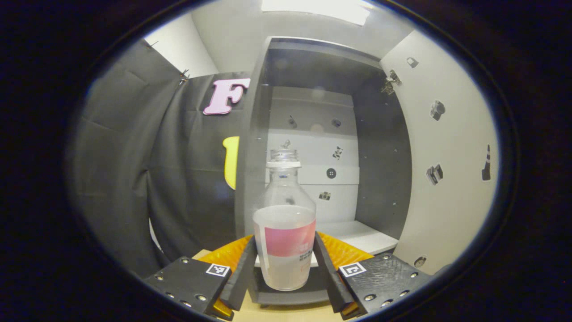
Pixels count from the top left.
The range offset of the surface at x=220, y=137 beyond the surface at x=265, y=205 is 823 mm.
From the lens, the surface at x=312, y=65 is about 474 mm away.
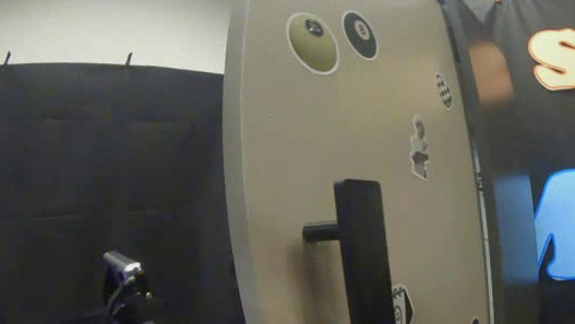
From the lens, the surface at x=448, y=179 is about 322 mm away.
